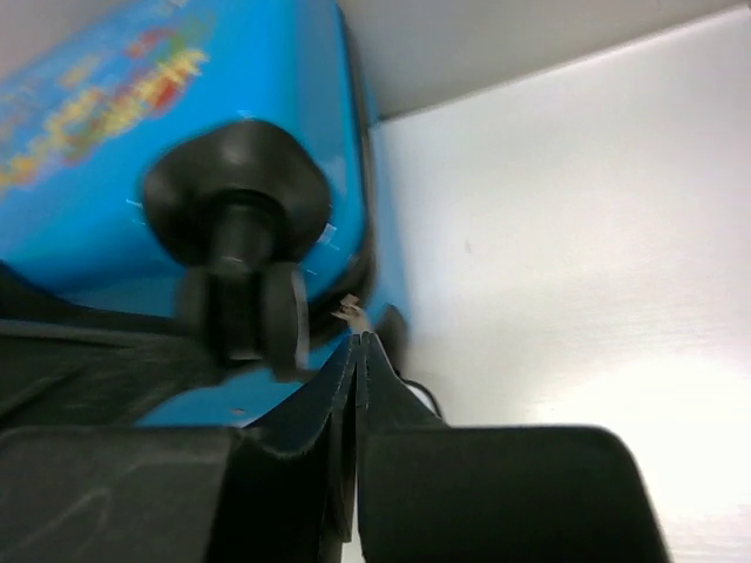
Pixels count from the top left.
Suppose you drive the end effector forward by 20 cm. Would you still come up short of the blurred blue shell at (106, 153)?
No
left or right of the jaws: the blurred blue shell at (106, 153)
Left.
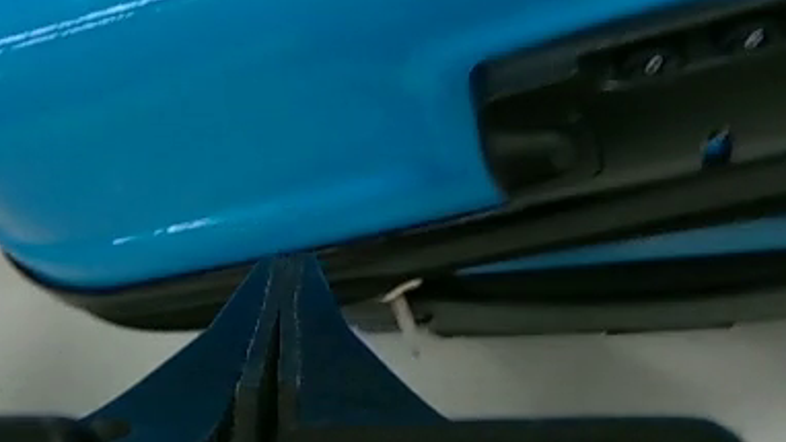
Suppose you drive the end effector forward by 2 cm. Would you still come up short of the dark combination lock at (743, 70)?
Yes
left or right of the jaws: the dark combination lock at (743, 70)
Right.
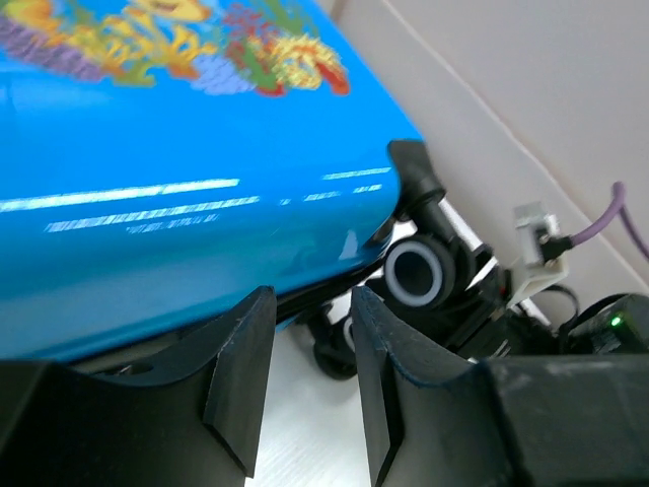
Suppose you drive the end effector forward by 4 cm. Would you still come up short of the wheel at (418, 272)?
Yes
left or right of the jaws: the blue shell at (183, 152)
Left.
